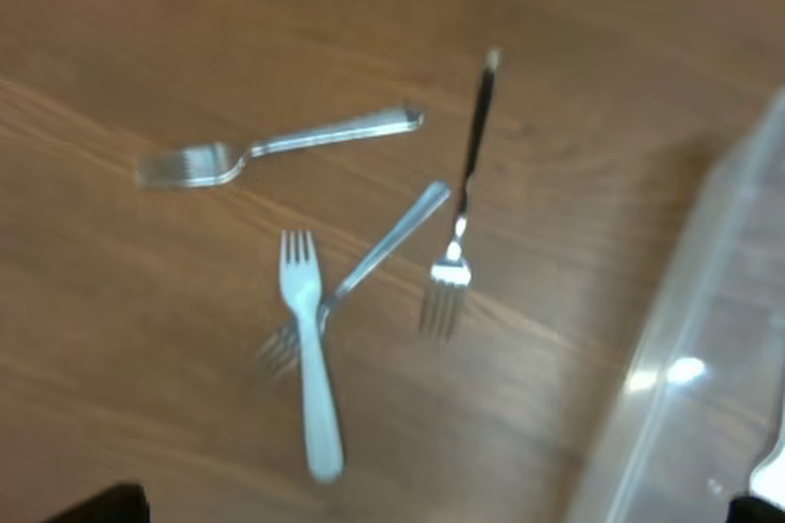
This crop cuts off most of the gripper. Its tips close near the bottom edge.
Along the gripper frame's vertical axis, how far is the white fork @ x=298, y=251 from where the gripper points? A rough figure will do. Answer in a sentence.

The up/down offset of the white fork @ x=298, y=251 from the tool axis, in the end effector's frame, is 8 centimeters down.

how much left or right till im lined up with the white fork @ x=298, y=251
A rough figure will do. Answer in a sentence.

Measured left/right from the fingertips, the white fork @ x=298, y=251 sits 9 centimeters left.

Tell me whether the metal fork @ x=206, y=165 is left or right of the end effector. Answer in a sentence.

To line up with the metal fork @ x=206, y=165, the gripper must shift left.

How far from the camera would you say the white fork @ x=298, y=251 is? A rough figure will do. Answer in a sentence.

In this image, the depth of the white fork @ x=298, y=251 is roughly 40 centimeters.

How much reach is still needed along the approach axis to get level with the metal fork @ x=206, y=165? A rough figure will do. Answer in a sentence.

Along the tool axis, the metal fork @ x=206, y=165 sits beyond the tool tip by 34 centimeters.

